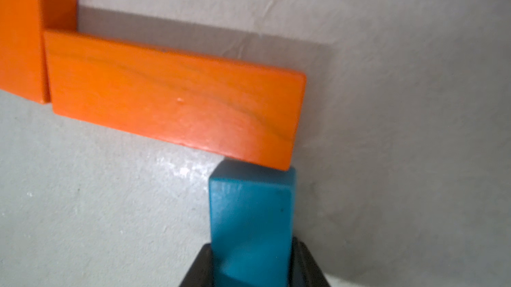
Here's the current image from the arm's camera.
How wide is the orange block seen at (223, 106) from the gripper's point of view? Measure in centimeters.
I'd put it at 2.8 cm.
From where this photo was taken, how far away is the orange block seen at (223, 106)? Measure in centimeters.
It's about 7.1 cm away.
